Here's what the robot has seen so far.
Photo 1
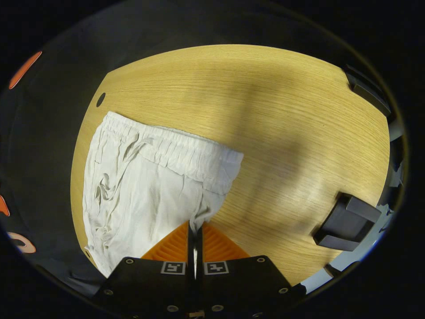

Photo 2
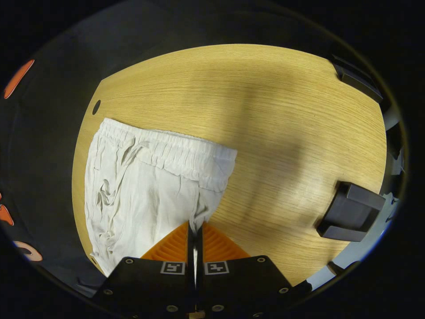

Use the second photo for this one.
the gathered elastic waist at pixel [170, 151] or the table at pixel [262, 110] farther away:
the gathered elastic waist
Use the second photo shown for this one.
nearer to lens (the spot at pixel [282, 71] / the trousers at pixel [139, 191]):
the spot at pixel [282, 71]
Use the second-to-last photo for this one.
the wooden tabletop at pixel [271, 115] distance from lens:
5.2in
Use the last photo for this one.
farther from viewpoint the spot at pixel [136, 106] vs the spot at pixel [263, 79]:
the spot at pixel [136, 106]
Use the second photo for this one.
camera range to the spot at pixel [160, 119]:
7.4in
